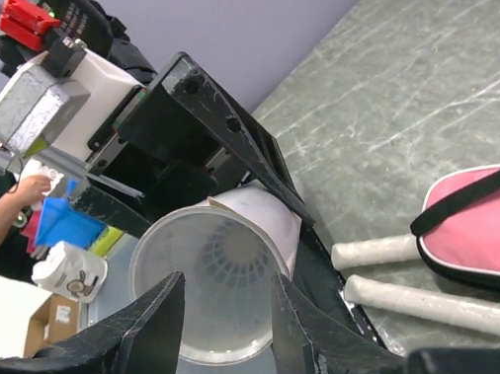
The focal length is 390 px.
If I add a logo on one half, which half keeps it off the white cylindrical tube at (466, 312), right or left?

left

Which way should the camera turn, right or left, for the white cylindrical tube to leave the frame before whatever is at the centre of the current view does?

left

